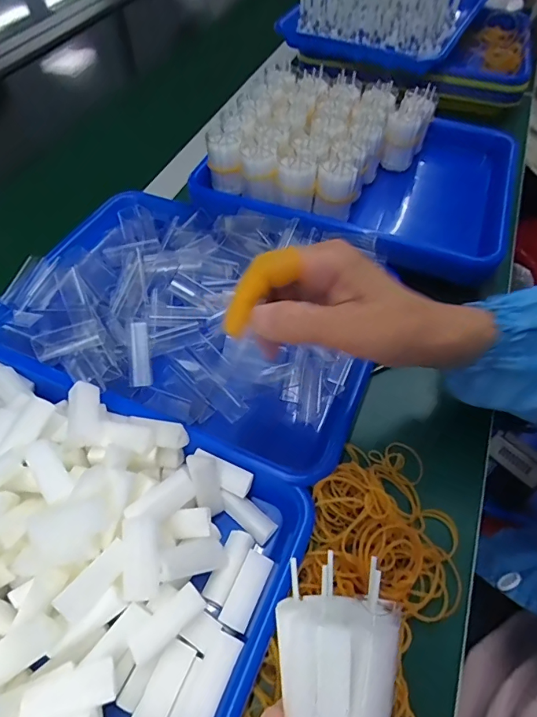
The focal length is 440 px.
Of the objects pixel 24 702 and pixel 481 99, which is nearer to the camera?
pixel 24 702

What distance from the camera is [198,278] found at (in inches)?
16.93

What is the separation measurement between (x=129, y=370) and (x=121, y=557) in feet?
0.50

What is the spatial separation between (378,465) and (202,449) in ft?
0.45

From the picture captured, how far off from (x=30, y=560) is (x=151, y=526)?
7.2 cm

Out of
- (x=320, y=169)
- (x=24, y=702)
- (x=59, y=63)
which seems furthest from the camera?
(x=59, y=63)

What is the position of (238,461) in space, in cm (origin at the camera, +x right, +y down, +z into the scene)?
(-2.2, 7.4, 31.5)

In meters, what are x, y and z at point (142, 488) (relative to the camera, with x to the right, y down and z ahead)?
(-0.082, 0.085, 0.287)

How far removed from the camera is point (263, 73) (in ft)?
1.78

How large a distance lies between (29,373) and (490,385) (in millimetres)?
351

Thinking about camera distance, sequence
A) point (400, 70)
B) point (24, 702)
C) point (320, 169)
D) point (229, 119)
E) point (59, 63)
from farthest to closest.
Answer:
point (59, 63)
point (400, 70)
point (229, 119)
point (320, 169)
point (24, 702)

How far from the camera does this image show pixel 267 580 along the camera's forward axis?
28.5 cm

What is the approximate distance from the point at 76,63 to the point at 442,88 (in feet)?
6.97

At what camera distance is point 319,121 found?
481 millimetres

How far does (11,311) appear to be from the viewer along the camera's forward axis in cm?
40.5

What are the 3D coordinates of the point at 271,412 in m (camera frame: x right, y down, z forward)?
(0.003, 0.049, 0.402)

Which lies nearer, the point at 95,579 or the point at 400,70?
the point at 95,579

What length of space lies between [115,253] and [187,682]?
1.174 ft

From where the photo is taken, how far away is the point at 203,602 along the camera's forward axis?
0.888ft

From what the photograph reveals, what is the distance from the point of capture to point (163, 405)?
1.187 feet

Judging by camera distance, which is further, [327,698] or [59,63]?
[59,63]

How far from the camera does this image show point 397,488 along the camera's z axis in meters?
0.34

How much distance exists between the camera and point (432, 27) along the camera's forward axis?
2.196 ft
